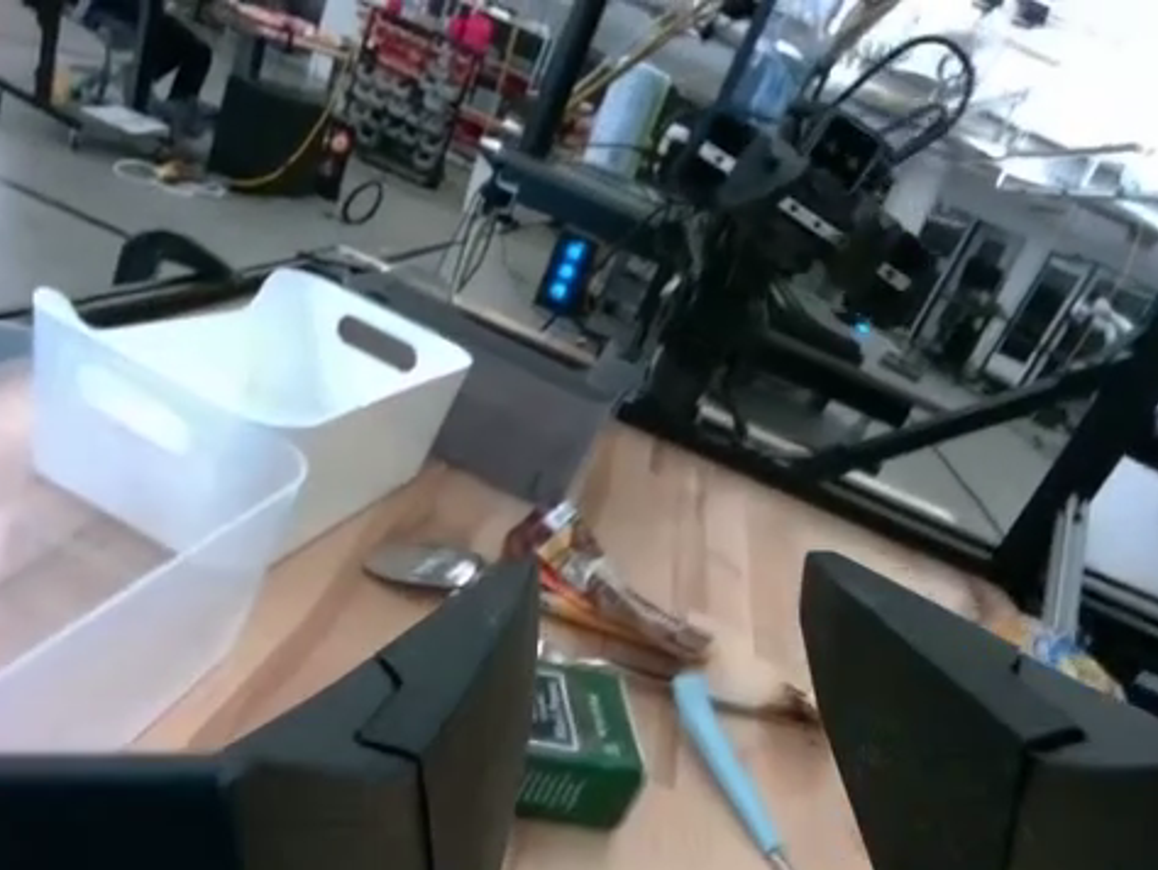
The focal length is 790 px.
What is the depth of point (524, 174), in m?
1.23
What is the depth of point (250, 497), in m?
0.31
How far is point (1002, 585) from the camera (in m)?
0.75
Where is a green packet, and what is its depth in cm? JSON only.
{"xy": [577, 739], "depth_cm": 29.7}
